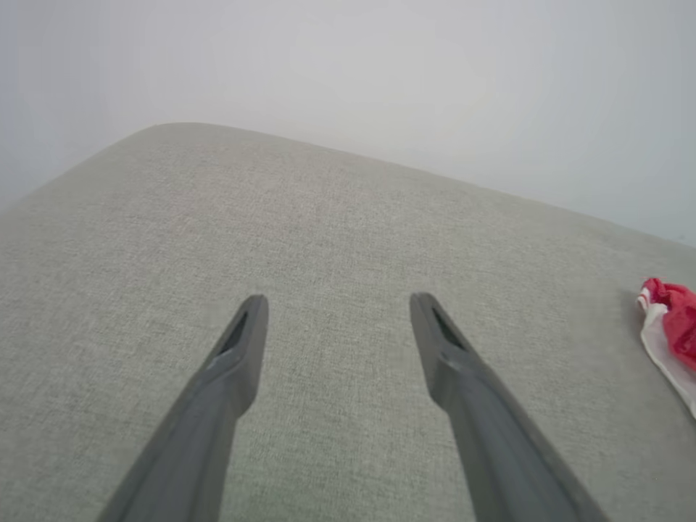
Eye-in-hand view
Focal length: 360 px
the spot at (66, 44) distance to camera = 57.0cm.
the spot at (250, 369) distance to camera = 8.4cm.
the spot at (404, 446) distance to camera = 18.2cm.
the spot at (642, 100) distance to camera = 54.5cm.
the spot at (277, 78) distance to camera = 57.4cm.
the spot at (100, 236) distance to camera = 25.4cm.
